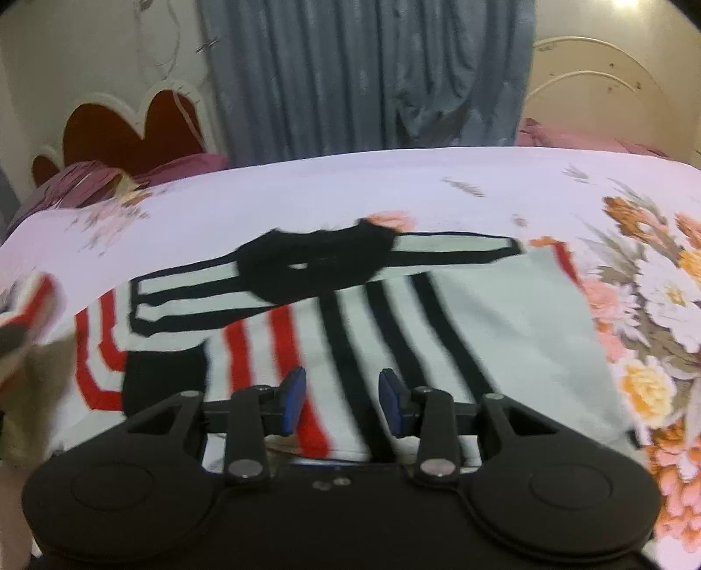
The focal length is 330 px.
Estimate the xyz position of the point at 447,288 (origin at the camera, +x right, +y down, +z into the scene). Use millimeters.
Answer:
(83, -8, 254)

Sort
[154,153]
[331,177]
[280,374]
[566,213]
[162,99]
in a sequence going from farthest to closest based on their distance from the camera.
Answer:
1. [154,153]
2. [162,99]
3. [331,177]
4. [566,213]
5. [280,374]

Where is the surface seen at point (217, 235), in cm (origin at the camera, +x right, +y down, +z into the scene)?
(-15.0, -7.3, 35.9)

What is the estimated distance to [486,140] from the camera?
50.48 inches

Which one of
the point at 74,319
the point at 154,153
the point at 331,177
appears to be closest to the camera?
the point at 74,319

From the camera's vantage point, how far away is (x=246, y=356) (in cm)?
23.2

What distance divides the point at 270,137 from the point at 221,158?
0.935ft

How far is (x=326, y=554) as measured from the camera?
37 millimetres

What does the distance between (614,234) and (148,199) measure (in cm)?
70.9

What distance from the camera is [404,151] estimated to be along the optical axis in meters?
0.486

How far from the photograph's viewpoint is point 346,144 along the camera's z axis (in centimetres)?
143.8

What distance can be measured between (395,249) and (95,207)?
0.587m

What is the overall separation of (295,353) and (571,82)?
1926mm

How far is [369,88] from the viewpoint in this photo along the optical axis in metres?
1.246

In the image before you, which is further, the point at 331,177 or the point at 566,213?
the point at 331,177

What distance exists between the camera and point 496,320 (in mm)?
228

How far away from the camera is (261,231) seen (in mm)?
354

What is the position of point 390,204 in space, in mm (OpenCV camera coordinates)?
(54, -109, 371)

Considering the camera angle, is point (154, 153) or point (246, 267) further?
point (154, 153)

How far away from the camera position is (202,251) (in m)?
0.342

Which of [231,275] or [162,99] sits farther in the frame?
[162,99]

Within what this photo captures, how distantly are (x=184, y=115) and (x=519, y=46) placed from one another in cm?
162.2

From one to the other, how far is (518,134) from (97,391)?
1.676m
